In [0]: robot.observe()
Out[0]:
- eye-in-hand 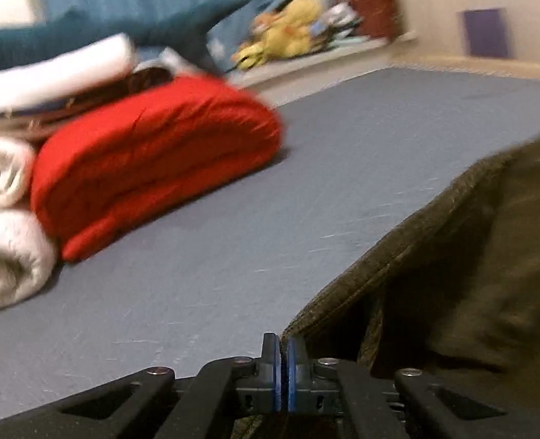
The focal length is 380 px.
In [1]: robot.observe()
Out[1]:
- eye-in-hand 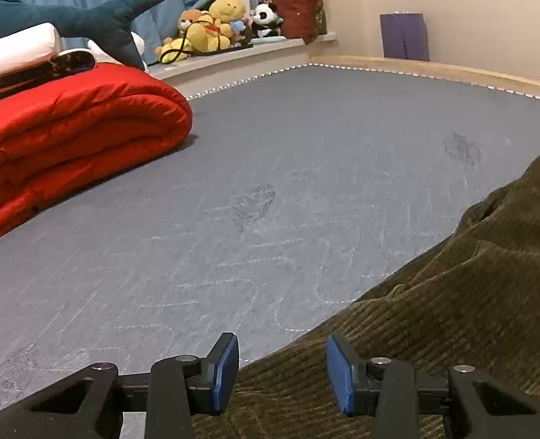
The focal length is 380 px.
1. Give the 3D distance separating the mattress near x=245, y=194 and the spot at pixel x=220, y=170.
5.7 inches.
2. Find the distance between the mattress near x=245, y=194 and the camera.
24.6 inches.
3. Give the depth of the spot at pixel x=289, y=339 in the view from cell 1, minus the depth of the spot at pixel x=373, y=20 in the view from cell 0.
-44.9 inches.
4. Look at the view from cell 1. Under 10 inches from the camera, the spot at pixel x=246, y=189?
No.
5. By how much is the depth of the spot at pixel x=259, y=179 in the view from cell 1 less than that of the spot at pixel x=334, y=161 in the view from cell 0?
5.2 inches.
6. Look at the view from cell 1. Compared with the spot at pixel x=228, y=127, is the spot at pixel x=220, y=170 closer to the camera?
Yes.
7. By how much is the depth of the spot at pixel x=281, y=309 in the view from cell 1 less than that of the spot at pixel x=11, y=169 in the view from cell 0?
11.8 inches.
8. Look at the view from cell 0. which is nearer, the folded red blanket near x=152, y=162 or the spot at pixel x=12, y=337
The spot at pixel x=12, y=337.
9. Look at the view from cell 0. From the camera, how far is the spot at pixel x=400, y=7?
56.3 inches.
